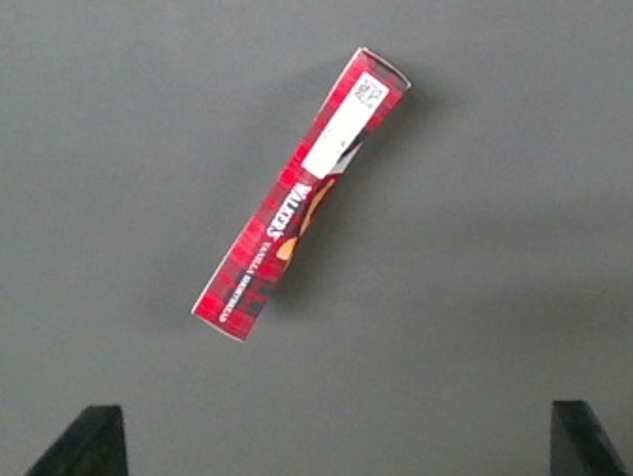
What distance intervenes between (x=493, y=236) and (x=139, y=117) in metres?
0.288

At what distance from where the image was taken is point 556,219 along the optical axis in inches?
21.97

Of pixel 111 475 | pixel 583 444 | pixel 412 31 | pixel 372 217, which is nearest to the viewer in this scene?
pixel 583 444

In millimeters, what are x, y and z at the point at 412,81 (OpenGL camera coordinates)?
(73, 118, -541)

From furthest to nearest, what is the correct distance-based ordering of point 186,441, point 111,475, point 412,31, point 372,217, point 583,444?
point 186,441, point 372,217, point 412,31, point 111,475, point 583,444

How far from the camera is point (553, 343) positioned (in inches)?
22.99

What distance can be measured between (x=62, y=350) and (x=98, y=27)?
0.850ft

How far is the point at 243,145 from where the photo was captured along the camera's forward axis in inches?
22.24

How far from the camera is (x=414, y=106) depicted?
1.791 feet

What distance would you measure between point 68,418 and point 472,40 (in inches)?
18.16

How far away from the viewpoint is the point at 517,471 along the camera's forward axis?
0.614 metres

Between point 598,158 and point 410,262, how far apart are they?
0.548 ft

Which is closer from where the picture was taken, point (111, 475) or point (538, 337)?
point (111, 475)

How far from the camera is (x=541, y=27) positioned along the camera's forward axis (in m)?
0.524

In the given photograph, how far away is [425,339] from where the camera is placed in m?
0.592

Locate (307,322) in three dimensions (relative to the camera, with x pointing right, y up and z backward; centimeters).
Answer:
(-0.6, -6.7, -59.4)

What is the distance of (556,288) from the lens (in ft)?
1.878

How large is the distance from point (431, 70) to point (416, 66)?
0.039 feet

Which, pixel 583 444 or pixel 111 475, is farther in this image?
pixel 111 475

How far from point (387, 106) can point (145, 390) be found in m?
0.313

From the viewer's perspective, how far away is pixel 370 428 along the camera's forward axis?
613 mm

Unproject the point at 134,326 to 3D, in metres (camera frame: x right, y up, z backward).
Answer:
(-0.144, -0.069, -0.607)

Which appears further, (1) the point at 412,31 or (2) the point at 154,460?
(2) the point at 154,460
